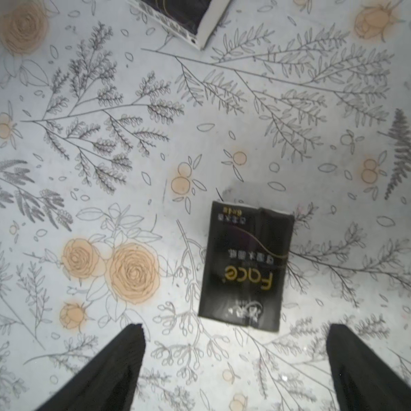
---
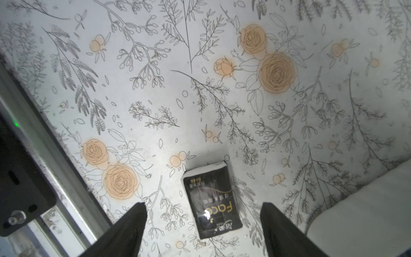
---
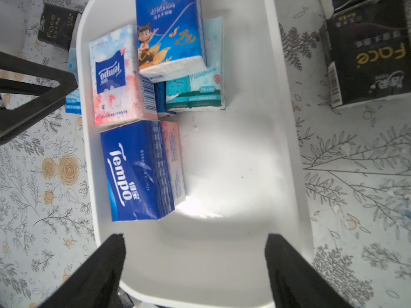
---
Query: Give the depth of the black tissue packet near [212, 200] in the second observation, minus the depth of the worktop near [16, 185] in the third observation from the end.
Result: -1.1 inches
